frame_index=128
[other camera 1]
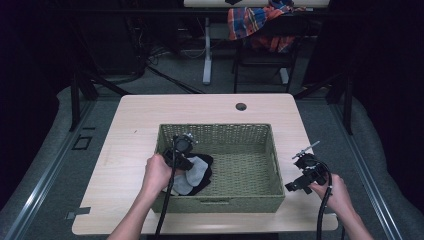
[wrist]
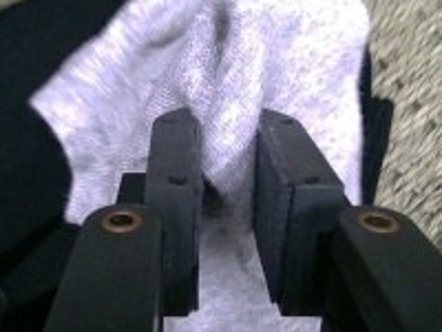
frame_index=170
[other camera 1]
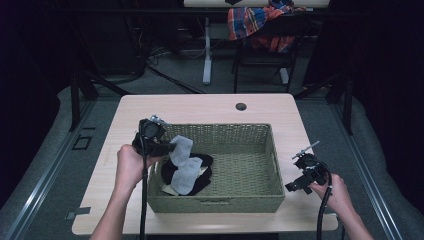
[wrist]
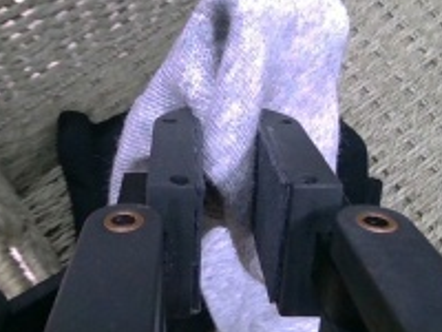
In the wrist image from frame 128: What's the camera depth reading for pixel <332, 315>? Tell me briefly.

8.2 cm from the camera.

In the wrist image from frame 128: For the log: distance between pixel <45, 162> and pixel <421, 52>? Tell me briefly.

Around 14.4 cm, point to point.

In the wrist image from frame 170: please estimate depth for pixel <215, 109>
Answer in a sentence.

I'd estimate 10.7 cm.

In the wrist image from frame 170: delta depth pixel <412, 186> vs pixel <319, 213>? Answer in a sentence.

Pixel <412, 186> is 20.2 cm farther back.

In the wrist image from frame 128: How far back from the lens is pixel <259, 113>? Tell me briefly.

Roughly 11.2 cm.

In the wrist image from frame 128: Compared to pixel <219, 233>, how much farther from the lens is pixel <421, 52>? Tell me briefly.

Around 5.5 cm deeper.

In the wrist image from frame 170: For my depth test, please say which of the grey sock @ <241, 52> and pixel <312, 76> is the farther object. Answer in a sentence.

Pixel <312, 76> sits farther back.

